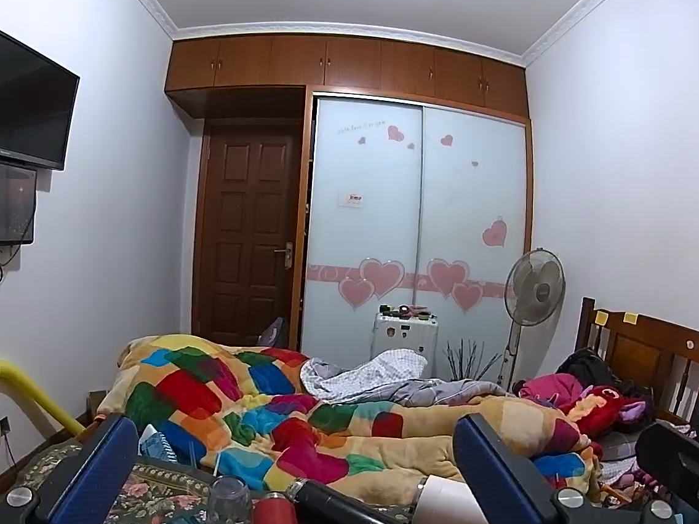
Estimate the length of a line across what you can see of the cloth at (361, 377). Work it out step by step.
Real size ≈ 41.2 cm
Edges: (302, 384), (423, 370)
Size in pixels = √((423 - 302)² + (384 - 370)²) = 122 px
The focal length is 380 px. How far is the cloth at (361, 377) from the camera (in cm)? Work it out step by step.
Distance from the camera = focal length × real size / size in pixels = 380 × 41.2 / 122 = 128.3 cm
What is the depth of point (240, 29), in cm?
211.7
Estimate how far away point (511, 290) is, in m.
1.767
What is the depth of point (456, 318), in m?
2.328
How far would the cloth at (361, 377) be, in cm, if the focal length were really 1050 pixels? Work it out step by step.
Distance from the camera = focal length × real size / size in pixels = 1050 × 41.2 / 122 = 354.6 cm
